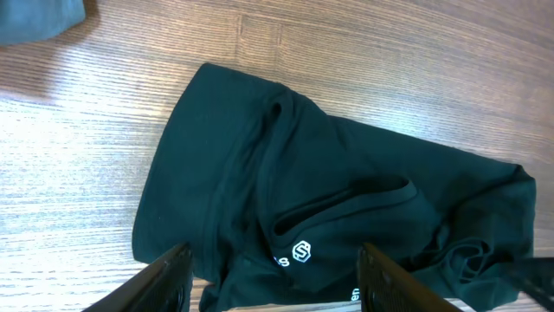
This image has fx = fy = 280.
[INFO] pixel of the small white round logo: (301,251)
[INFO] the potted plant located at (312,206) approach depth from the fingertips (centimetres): potted plant not visible
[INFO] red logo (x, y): no red logo in view
